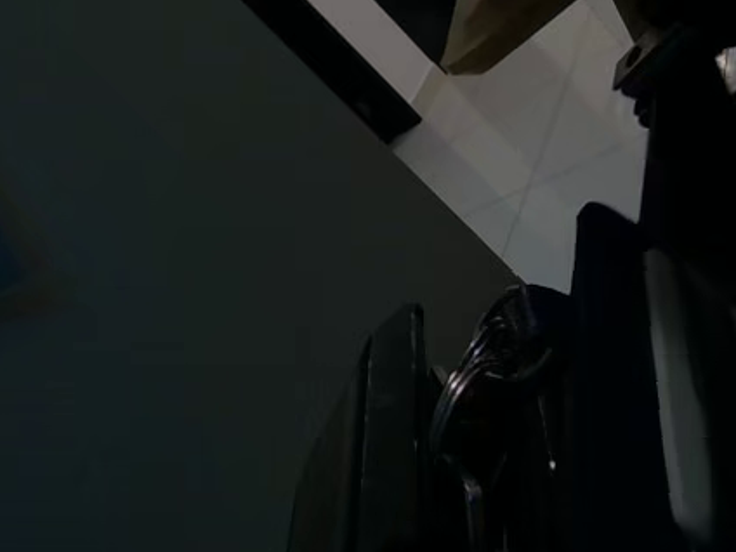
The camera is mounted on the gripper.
measured depth of the spot at pixel column 375, row 224: 37.3 centimetres
viewer distance to the spot at pixel column 426, row 460: 7.4 centimetres
farthest of the spot at pixel column 726, row 51 and the spot at pixel column 415, row 391: The spot at pixel column 726, row 51
depth reading for the spot at pixel column 679, row 269: 8.3 centimetres
the spot at pixel column 46, row 273 range from camera: 26.4 centimetres
the spot at pixel column 375, row 224 to the spot at pixel column 46, row 273 straight line: 16.7 centimetres
